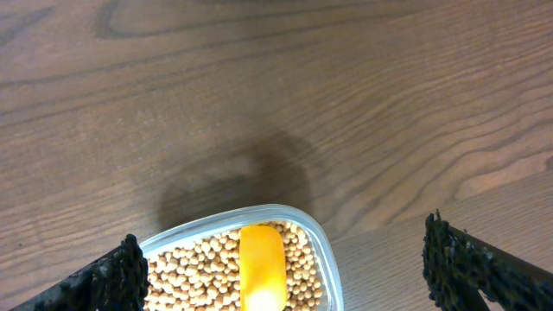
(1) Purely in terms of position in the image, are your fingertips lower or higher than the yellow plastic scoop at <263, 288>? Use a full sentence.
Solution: The fingertips are higher in the image.
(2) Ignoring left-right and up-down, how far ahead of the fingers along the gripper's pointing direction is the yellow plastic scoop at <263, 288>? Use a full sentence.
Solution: Moving straight along its axis, the tool tip reaches the level of the yellow plastic scoop at <263, 288> after 5.8 cm.
